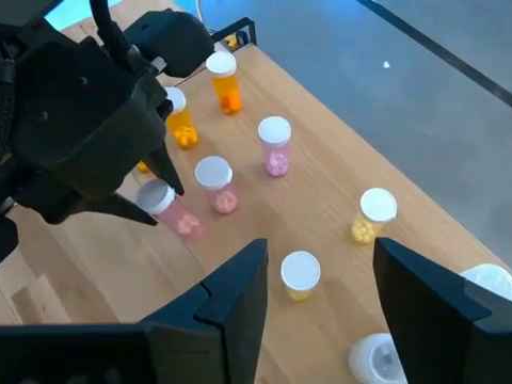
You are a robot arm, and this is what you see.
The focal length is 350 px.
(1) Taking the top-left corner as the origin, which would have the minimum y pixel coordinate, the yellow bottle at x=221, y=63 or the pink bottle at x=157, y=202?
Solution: The yellow bottle
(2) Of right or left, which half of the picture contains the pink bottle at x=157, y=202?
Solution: Left
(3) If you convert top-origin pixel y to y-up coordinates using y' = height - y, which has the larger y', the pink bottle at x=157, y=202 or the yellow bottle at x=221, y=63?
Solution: The yellow bottle
